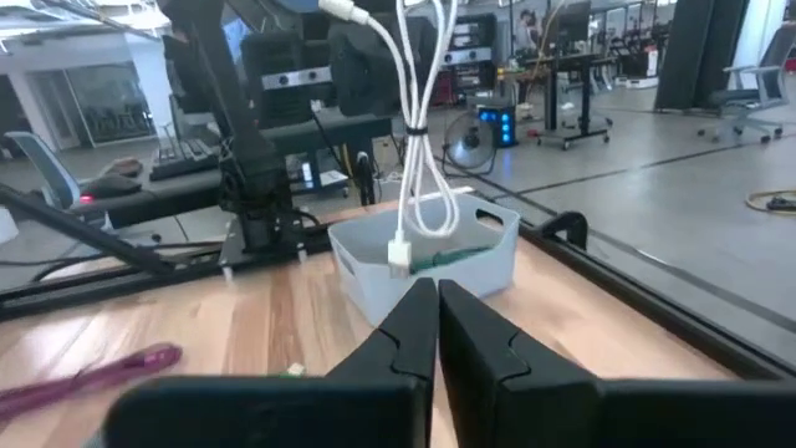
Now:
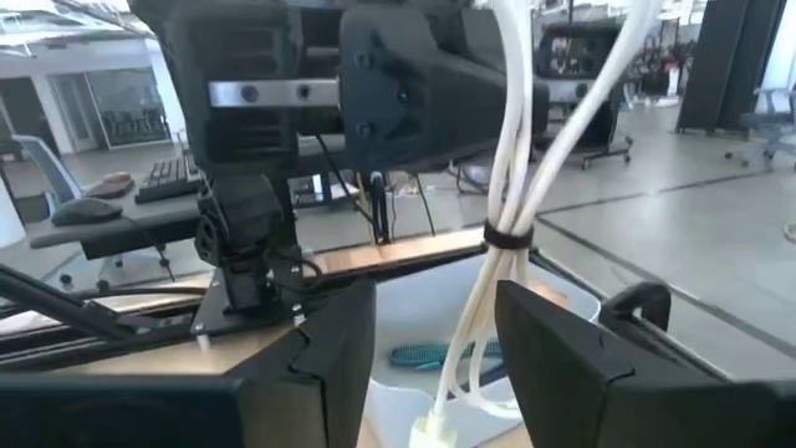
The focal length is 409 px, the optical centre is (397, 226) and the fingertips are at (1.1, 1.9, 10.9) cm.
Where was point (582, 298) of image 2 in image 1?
[508, 214]
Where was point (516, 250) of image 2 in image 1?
[420, 135]
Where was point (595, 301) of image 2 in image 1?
[516, 215]
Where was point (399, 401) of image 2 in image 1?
[376, 276]
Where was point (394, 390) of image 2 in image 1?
[373, 267]
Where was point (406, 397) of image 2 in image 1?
[381, 272]
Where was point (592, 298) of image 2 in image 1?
[517, 214]
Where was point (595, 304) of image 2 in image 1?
[515, 216]
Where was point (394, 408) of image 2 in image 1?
[373, 281]
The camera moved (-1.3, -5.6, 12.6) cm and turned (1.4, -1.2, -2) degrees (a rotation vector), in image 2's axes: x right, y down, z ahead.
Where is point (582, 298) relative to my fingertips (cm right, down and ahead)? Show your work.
In image 1: (508, 214)
Lens distortion: small
With the camera's turn undone = (508, 214) rotated by (-1.4, 1.2, 2) degrees = (517, 228)
Shift in y = 228 − 298 = -70 px
Pixels from centre = 228 − 226 = 2 px
Depth = (focal length × move down − pixels from centre × move ahead) ÷ shift = (409 × (-5.6) − 2 × 12.6) ÷ (-70) = (-2290.4 − 25.2) ÷ (-70) = -2315.6 ÷ (-70) = 33.1 cm
Right of the camera = (x − centre x) × depth ÷ focal length = (582 − 397) × 33.1 ÷ 409 = 15.0 cm
Down from the camera = (y − centre y) × depth ÷ focal length = (298 − 226) × 33.1 ÷ 409 = 5.8 cm
Offset = (right, down, depth) − fingertips = (15.0, 5.8, 33.1) − (1.1, 1.9, 10.9) = (13.9, 3.9, 22.2) cm
If I closed now, would that point be between the fingertips? no
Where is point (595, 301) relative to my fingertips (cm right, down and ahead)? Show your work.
In image 1: (516, 215)
Lens distortion: small
With the camera's turn undone = (516, 215) rotated by (-1.4, 1.2, 2) degrees = (525, 229)
Shift in y = 229 − 301 = -72 px
Pixels from centre = 229 − 226 = 3 px
Depth = (focal length × move down − pixels from centre × move ahead) ÷ shift = (409 × (-5.6) − 3 × 12.6) ÷ (-72) = (-2290.4 − 37.8) ÷ (-72) = -2328.2 ÷ (-72) = 32.3 cm
Right of the camera = (x − centre x) × depth ÷ focal length = (595 − 397) × 32.3 ÷ 409 = 15.6 cm
Down from the camera = (y − centre y) × depth ÷ focal length = (301 − 226) × 32.3 ÷ 409 = 5.9 cm
Offset = (right, down, depth) − fingertips = (15.6, 5.9, 32.3) − (1.1, 1.9, 10.9) = (14.5, 4.0, 21.4) cm
If I closed now, would that point be between the fingertips? no
